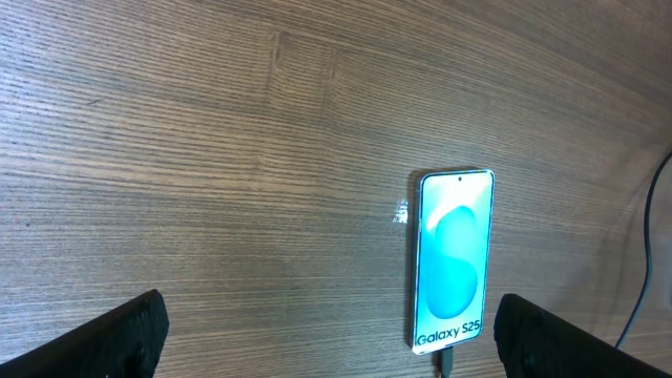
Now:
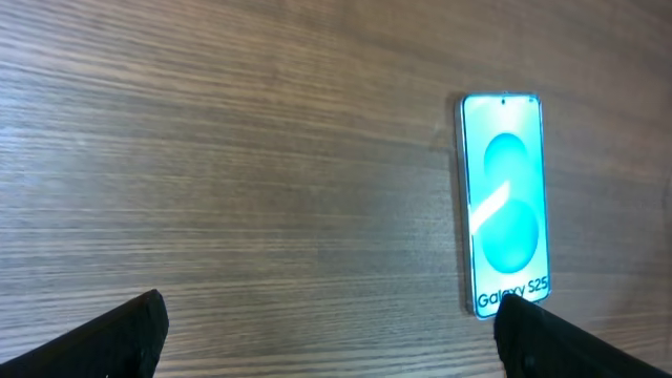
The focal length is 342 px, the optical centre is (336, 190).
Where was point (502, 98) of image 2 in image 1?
[459, 175]
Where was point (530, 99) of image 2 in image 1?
[485, 175]
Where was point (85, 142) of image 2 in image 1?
[97, 232]
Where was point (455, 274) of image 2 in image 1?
[401, 318]
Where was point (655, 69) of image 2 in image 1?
[612, 134]
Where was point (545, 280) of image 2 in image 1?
[478, 323]
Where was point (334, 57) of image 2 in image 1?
[311, 147]
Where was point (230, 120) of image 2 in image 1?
[217, 207]
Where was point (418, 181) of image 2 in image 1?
[377, 246]
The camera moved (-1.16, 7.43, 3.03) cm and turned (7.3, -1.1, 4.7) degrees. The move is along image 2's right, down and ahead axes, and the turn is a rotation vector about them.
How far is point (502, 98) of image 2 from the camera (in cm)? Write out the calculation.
In image 1: (459, 175)
Lens distortion: small
Corrected for the turn = (459, 175) rotated by (-7.3, 1.1, -4.7) degrees = (467, 208)
Disparity in y = 208 - 98 = 110 px
Pixels from centre = 208 - 190 = 18 px
Depth = (focal length · move down - pixels from centre · move ahead) / disparity = (342 · 7.43 - 18 · 3.03) / 110 = (2541.06 - 54.54) / 110 = 2486.52 / 110 = 22.6 cm
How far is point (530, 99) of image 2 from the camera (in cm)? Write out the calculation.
In image 1: (485, 175)
Lens distortion: small
Corrected for the turn = (485, 175) rotated by (-7.3, 1.1, -4.7) degrees = (493, 206)
Disparity in y = 206 - 99 = 107 px
Pixels from centre = 206 - 190 = 16 px
Depth = (focal length · move down - pixels from centre · move ahead) / disparity = (342 · 7.43 - 16 · 3.03) / 107 = (2541.06 - 48.48) / 107 = 2492.58 / 107 = 23.3 cm
